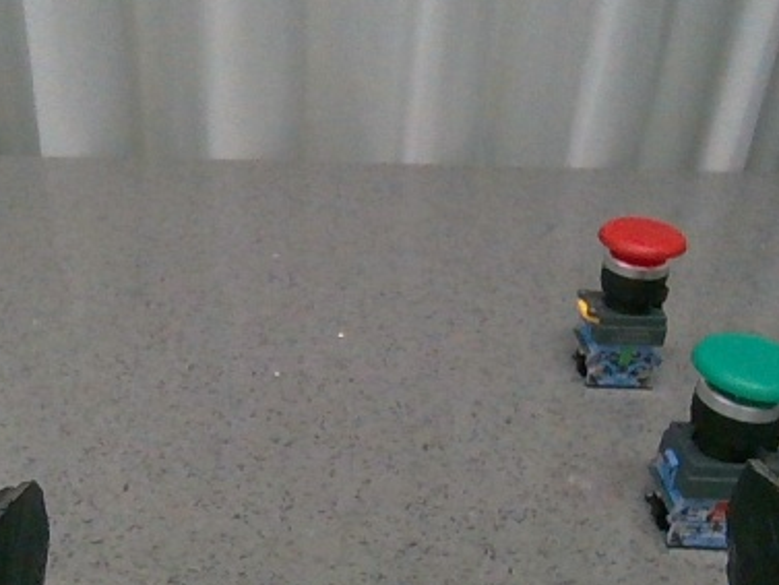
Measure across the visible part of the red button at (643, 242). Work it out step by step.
Actual size ≈ 3.6 cm
Edges: (601, 237), (687, 248)
Size in the image = √((687 − 601)² + (248 − 237)²) = 87 px
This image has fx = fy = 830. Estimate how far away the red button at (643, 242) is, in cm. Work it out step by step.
Depth = focal length × actual size ÷ size in the image = 830 × 3.6 ÷ 87 = 34.3 cm
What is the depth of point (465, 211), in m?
0.600
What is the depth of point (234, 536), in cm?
30.6
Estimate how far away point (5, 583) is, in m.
0.086
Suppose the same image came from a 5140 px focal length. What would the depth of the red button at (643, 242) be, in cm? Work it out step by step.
Depth = focal length × actual size ÷ size in the image = 5140 × 3.6 ÷ 87 = 212.7 cm
